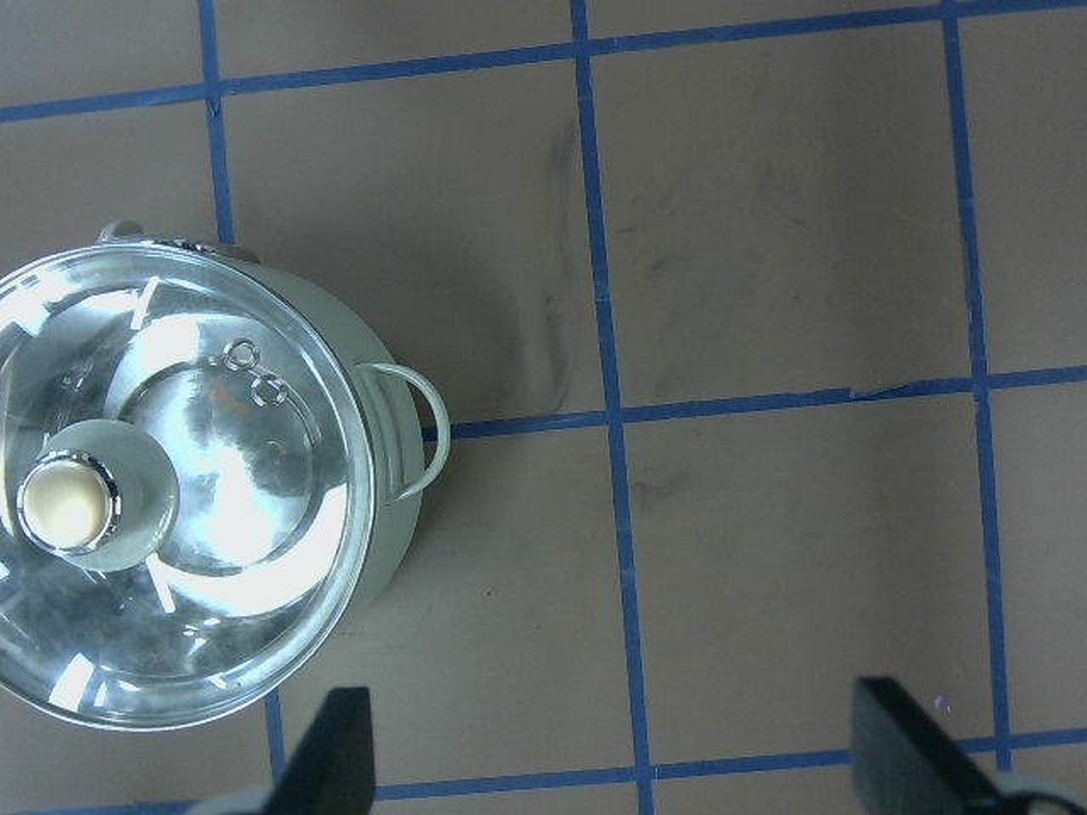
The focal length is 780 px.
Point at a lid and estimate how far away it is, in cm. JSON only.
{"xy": [138, 505], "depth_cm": 34.2}
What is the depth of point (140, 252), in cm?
38.2
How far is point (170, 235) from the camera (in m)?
0.51
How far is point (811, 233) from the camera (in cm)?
50.5
